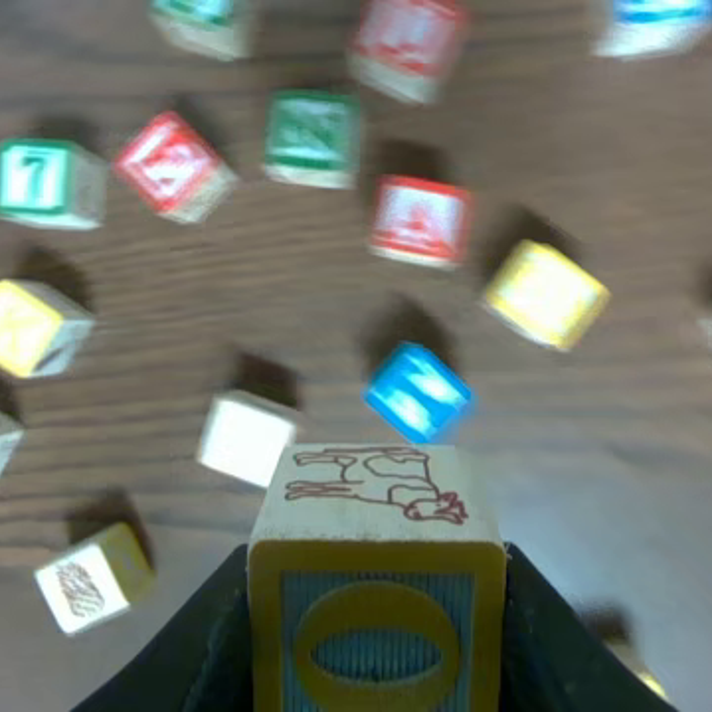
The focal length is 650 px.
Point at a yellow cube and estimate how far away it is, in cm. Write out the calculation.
Pixel: (546, 295)
Endpoints: (519, 332), (571, 262)
Apparent size = √((571 - 519)² + (332 - 262)²) = 87 px
Physical size ≈ 3.4 cm
Depth = focal length · physical size / apparent size = 650 · 3.4 / 87 = 25.4 cm
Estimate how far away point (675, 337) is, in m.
0.279
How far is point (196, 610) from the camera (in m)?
0.074
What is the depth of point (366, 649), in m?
0.076
